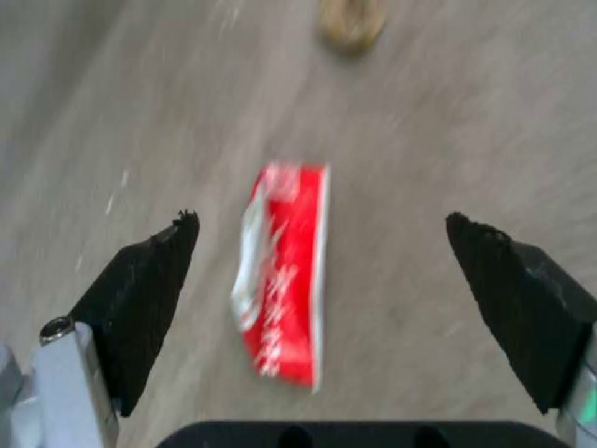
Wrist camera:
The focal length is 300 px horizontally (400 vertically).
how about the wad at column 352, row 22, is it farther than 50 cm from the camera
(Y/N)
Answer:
N
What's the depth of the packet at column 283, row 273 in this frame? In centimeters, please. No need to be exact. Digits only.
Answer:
30
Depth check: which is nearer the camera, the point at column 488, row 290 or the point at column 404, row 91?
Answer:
point at column 488, row 290
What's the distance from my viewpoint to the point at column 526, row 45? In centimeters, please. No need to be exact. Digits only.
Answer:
34
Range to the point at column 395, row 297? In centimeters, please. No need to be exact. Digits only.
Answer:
30
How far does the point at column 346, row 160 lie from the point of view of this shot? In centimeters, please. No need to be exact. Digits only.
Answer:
34
